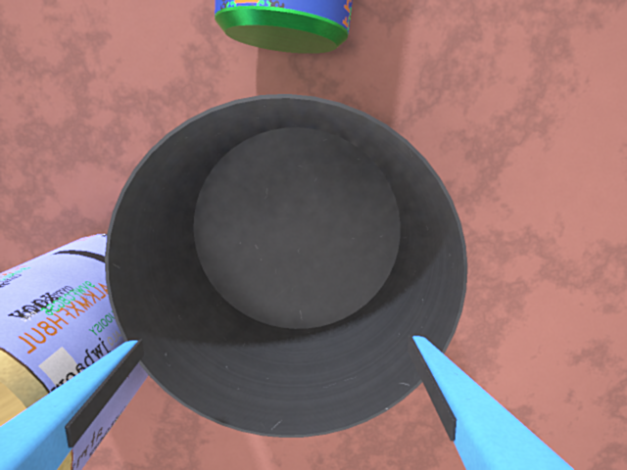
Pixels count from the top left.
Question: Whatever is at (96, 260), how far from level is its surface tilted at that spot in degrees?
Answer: 90

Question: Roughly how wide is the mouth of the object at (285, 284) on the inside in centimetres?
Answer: 12

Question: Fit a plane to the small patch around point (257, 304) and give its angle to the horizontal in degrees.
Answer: 0

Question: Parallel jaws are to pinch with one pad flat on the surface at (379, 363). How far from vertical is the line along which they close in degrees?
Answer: 84

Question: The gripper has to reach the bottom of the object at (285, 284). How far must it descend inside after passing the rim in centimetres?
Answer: 7

